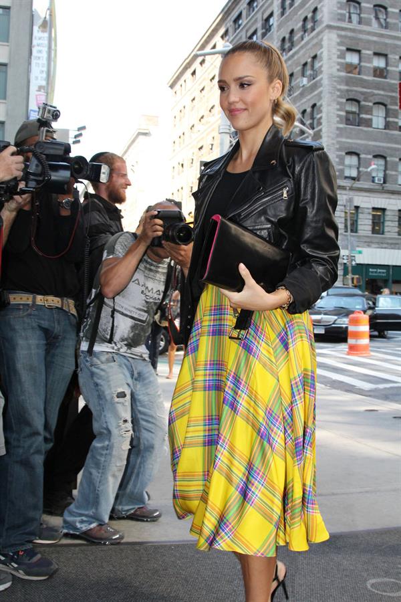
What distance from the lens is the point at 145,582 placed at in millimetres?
3002

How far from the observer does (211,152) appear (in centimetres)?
5753

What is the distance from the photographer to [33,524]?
10.4 feet

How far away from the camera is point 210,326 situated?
2258 millimetres

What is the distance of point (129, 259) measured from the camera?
3.37 meters

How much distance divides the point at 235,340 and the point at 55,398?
1578mm

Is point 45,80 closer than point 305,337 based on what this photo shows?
No

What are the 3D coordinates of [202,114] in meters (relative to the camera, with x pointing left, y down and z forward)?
(-0.21, -16.85, 60.25)

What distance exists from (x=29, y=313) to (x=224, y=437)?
152cm

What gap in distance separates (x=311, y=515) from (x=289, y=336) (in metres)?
0.57

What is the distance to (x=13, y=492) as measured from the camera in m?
3.15

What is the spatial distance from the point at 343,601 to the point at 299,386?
4.12 feet

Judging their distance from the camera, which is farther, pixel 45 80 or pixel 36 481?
pixel 45 80

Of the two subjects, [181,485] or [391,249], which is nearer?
[181,485]

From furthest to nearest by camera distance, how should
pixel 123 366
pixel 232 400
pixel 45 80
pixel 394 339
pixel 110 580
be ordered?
pixel 45 80 → pixel 394 339 → pixel 123 366 → pixel 110 580 → pixel 232 400

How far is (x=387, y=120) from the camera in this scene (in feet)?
137

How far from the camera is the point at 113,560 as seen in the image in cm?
327

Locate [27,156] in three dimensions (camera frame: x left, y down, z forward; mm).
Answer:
(810, -676, 3119)

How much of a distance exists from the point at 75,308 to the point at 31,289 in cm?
29

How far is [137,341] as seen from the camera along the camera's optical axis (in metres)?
3.65

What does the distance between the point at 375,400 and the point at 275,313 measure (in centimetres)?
771

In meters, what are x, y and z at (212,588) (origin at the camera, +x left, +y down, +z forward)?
(-0.05, 1.27, 2.95)

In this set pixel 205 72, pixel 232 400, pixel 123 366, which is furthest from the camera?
pixel 205 72
